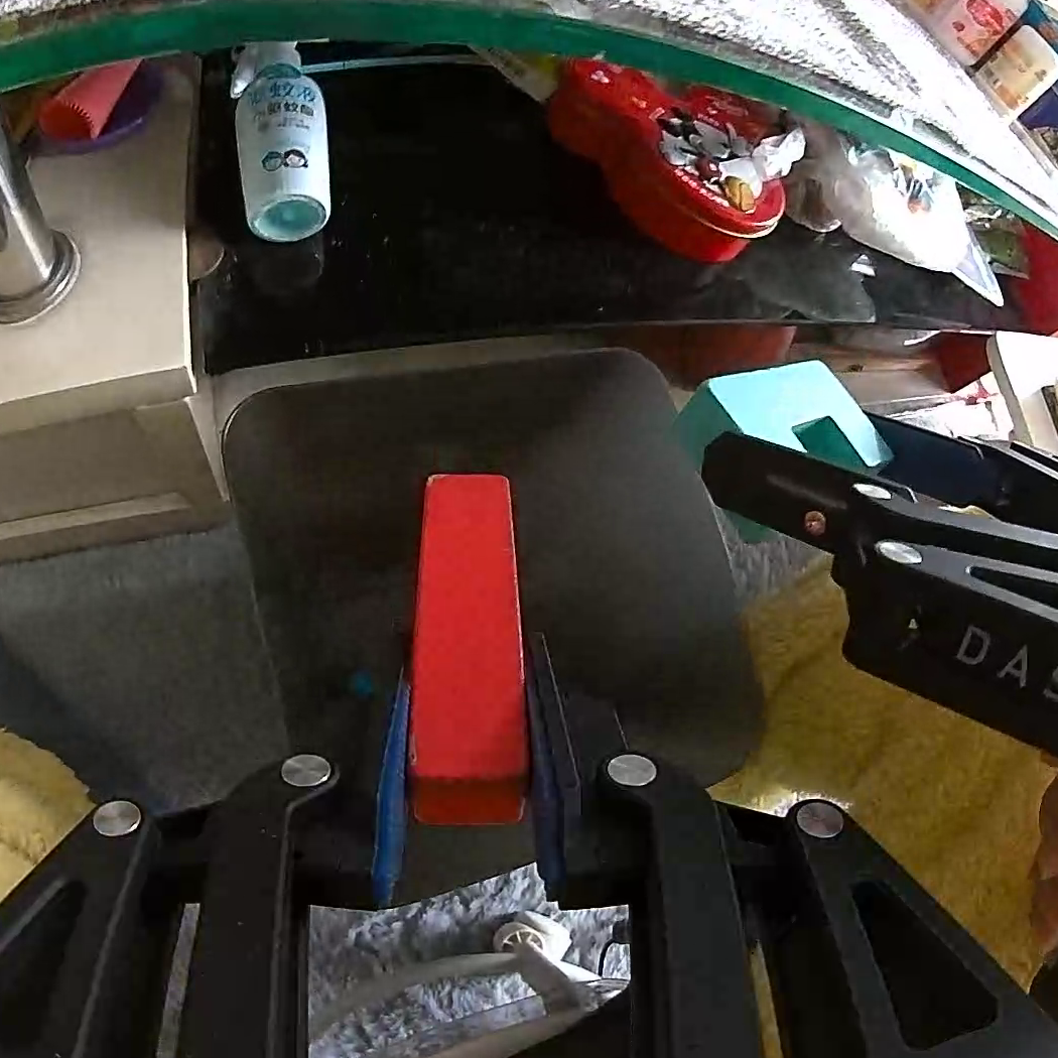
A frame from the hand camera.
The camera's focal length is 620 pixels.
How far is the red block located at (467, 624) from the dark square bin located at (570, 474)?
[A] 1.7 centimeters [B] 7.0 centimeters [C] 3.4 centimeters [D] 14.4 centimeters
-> [D]
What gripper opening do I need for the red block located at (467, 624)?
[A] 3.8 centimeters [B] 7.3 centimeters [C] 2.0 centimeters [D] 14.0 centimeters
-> [C]
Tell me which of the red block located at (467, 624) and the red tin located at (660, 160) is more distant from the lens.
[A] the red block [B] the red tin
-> [B]
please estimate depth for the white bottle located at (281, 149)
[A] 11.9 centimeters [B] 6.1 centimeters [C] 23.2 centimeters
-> [C]
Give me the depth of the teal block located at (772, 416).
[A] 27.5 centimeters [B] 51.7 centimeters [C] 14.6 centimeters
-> [C]
